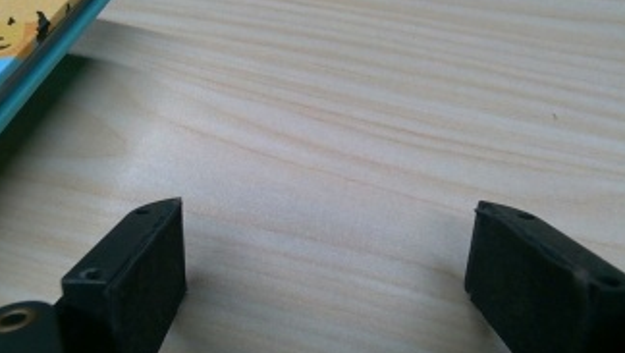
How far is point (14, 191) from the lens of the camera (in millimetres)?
112

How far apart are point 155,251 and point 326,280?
0.047 m

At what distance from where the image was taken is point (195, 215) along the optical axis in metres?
0.111

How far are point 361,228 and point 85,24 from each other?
0.098m

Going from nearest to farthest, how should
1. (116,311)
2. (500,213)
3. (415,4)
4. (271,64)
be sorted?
(116,311), (500,213), (271,64), (415,4)

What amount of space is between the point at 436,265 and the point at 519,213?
0.029 m

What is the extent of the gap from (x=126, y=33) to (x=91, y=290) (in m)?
0.121

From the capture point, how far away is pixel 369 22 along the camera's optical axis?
0.158m

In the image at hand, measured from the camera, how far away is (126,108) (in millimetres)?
130

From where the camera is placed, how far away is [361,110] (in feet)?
0.441

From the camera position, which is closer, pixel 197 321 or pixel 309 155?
pixel 197 321

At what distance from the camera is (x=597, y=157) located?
0.129 metres

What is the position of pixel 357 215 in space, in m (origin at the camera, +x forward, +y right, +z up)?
(0.114, 0.012, -0.010)

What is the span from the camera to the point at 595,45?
0.513ft

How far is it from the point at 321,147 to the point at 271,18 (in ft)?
0.203

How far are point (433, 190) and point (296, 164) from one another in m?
0.039

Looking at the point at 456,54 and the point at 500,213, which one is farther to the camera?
the point at 456,54

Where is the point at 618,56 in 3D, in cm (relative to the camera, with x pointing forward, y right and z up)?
(15.3, 10.6, 4.1)

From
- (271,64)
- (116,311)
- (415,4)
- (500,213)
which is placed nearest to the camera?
(116,311)

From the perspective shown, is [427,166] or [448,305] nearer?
[448,305]

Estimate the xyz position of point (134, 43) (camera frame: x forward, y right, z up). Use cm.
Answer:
(14.7, -6.4, 4.7)

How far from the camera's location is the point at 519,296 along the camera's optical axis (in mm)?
74

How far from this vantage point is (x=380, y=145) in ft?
0.419
